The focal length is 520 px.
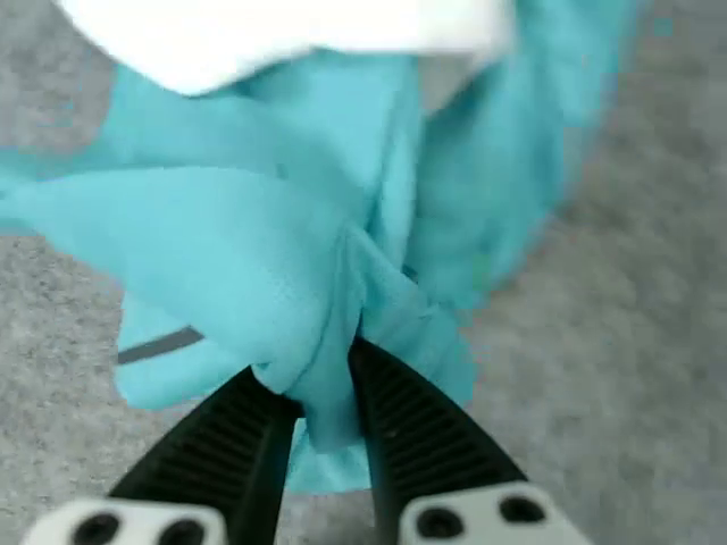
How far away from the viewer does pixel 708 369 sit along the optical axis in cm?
21.0

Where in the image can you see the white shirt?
(285, 34)

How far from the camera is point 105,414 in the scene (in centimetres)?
21.0

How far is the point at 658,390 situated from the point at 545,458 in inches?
2.11

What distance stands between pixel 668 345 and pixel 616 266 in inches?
1.69

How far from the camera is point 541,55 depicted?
15.4 centimetres

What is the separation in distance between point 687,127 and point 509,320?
0.089 meters

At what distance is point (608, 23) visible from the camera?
156mm

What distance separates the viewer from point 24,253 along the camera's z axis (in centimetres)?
18.9

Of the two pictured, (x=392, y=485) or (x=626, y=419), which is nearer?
(x=392, y=485)

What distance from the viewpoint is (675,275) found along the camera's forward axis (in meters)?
0.194

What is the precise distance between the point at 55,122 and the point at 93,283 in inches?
2.26

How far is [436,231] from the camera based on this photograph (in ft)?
0.546

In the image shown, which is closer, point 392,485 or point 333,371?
point 392,485

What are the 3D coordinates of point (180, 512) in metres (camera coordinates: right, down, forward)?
(-0.024, 0.035, 0.073)

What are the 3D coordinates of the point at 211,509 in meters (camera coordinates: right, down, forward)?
(-0.021, 0.037, 0.078)

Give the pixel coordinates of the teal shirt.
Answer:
[285, 251]

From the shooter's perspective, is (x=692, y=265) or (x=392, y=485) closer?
(x=392, y=485)

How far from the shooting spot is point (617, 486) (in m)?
0.230
